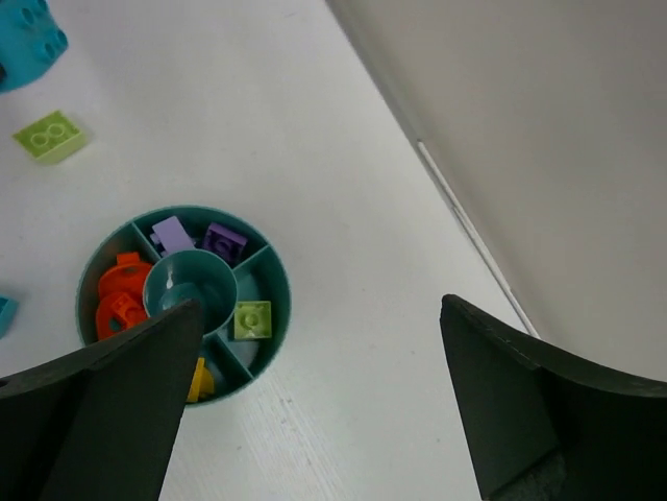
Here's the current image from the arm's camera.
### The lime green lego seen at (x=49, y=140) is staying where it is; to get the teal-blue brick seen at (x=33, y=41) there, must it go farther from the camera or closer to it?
Farther.

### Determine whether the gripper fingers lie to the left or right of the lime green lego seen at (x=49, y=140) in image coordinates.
Right.

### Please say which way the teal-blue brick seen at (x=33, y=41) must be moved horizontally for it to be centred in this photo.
Right.

